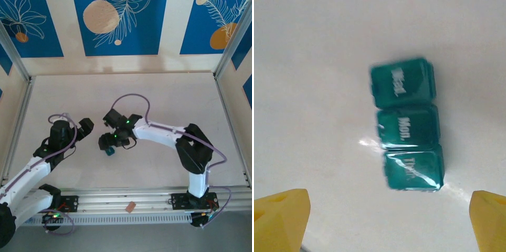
Check whether the distance from the camera to the organiser at pixel column 409, row 123 is below 200 millimetres.
A: Yes
B: No
A
What's the distance from my viewpoint to the spot at column 431, row 237?
A: 167 millimetres
B: 272 millimetres
A
how far away is the spot at column 277, row 151 from the camera in this shot
A: 223 millimetres
B: 147 millimetres
A
Give me the range from the camera to the spot at column 314, row 43.
A: 374 millimetres
B: 177 millimetres
C: 788 millimetres
B
